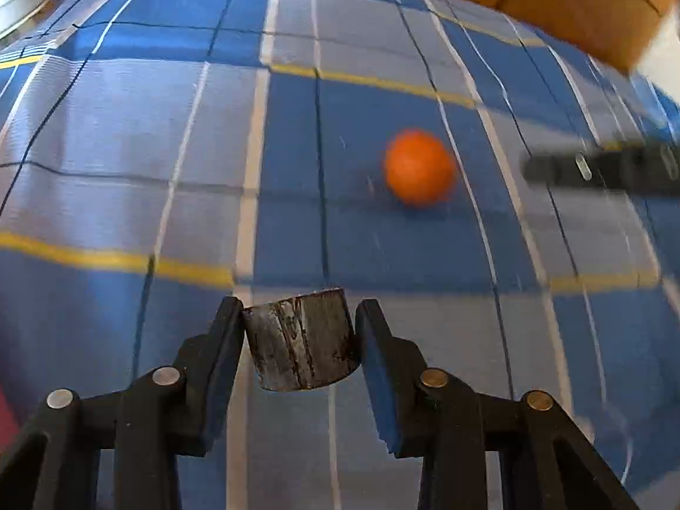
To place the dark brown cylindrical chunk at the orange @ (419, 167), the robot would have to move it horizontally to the right in the image.
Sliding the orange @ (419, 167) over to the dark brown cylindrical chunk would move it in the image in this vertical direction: down.
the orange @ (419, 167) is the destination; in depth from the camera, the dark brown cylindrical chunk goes farther
